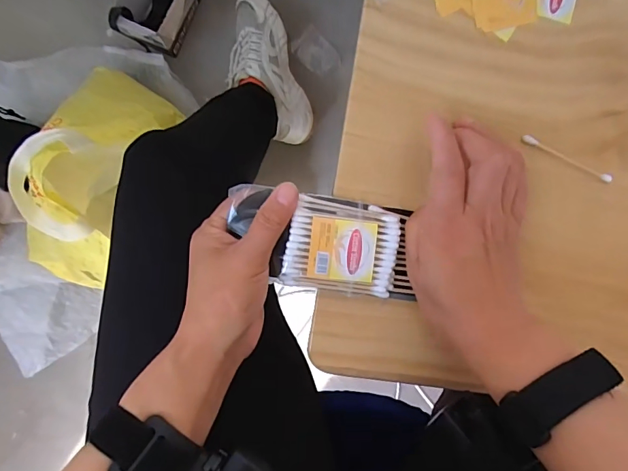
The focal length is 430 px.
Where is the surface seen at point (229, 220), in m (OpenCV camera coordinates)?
(-0.055, -0.010, 0.284)

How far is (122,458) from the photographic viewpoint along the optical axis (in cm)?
22.1

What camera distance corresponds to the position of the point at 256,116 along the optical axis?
2.088 ft

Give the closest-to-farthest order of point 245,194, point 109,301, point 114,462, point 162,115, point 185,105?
point 114,462 → point 245,194 → point 109,301 → point 162,115 → point 185,105

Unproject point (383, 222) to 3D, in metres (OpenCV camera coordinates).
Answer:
(0.046, -0.008, 0.284)

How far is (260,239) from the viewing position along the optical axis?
0.266 m

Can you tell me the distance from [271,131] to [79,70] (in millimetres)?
377

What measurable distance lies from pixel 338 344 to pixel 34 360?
709 millimetres

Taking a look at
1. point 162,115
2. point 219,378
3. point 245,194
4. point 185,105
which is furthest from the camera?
point 185,105

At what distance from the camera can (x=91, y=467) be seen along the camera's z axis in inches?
8.55

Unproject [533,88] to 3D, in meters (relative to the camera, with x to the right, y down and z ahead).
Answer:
(0.154, -0.103, 0.302)

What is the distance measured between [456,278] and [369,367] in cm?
9.3

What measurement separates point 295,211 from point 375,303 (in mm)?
85

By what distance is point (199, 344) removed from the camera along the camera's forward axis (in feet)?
0.812

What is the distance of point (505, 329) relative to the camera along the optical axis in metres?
0.253

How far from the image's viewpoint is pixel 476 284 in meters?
0.256

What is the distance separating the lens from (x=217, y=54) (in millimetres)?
838

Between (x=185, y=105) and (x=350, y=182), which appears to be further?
(x=185, y=105)

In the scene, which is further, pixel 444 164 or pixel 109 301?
pixel 109 301

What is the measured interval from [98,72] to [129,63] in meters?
0.098

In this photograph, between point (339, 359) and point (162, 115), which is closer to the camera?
point (339, 359)

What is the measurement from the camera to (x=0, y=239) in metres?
0.723

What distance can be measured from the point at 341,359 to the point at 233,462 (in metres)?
0.095
